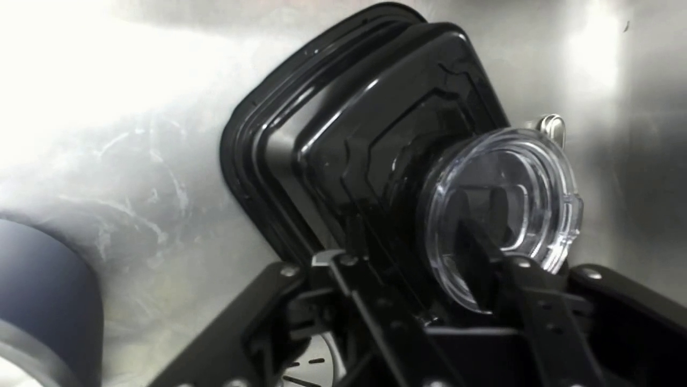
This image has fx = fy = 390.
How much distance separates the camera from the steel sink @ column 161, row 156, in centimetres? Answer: Roughly 18.1 centimetres.
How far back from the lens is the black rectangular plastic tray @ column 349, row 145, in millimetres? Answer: 156 millimetres.
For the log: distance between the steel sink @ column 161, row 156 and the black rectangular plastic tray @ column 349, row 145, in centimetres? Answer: Approximately 8.9 centimetres.
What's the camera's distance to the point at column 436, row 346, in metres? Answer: It's roughly 0.080 metres from the lens.
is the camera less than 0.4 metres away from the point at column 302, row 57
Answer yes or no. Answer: Yes
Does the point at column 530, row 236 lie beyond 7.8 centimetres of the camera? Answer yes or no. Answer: Yes
